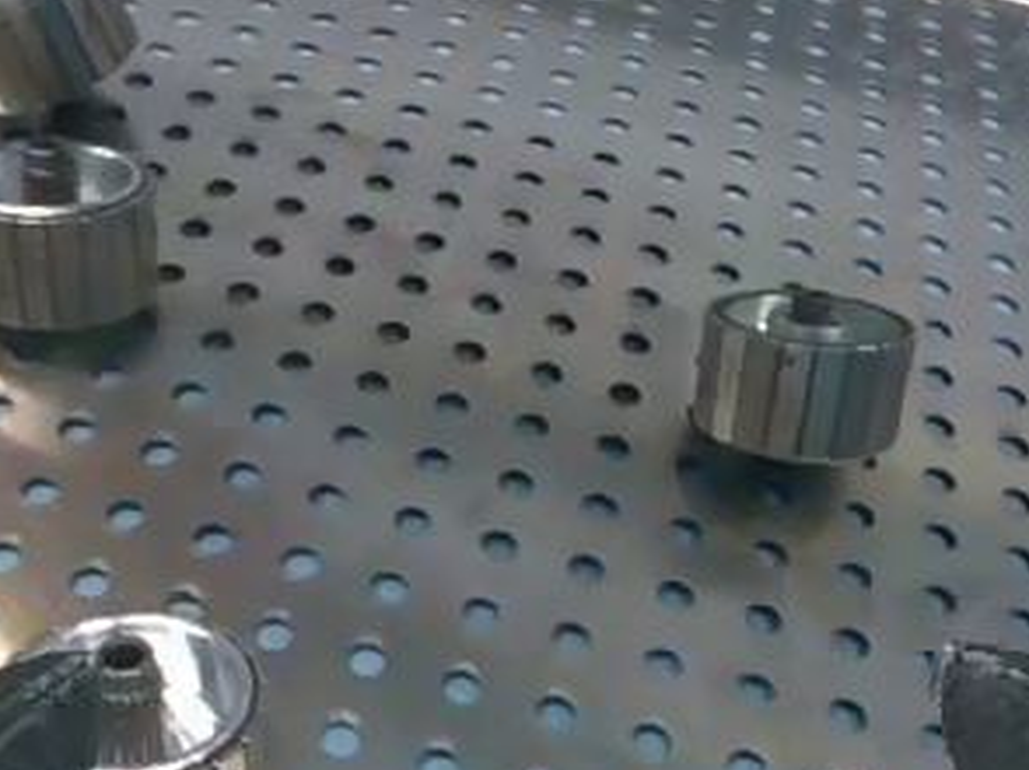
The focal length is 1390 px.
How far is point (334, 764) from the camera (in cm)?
20.8
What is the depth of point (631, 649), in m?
0.23
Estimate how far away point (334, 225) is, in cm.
29.5
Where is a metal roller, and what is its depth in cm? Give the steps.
Location: (806, 365)
Opposite edges: (700, 356), (902, 396)
Span in pixels = √((902 - 700)² + (396 - 356)²) = 206 px
Real span ≈ 3.5 cm
Depth = focal length × real span / span in pixels = 1390 × 3.5 / 206 = 23.6 cm
